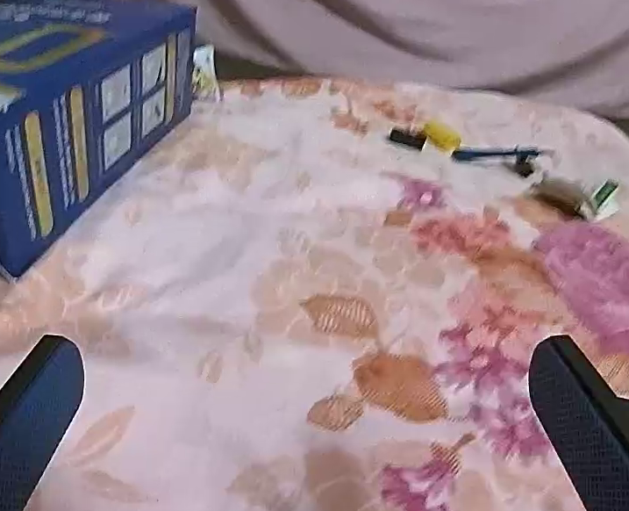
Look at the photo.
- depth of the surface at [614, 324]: 8 in
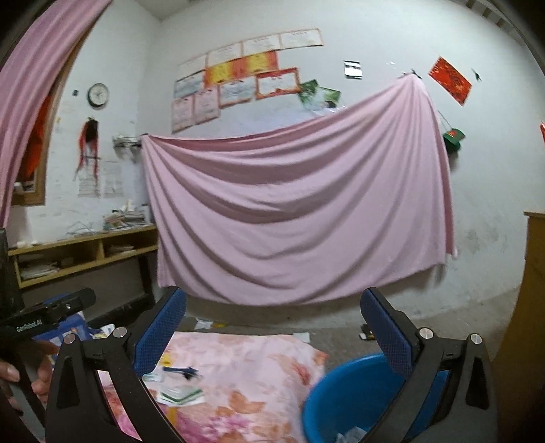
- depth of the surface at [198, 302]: 51 in
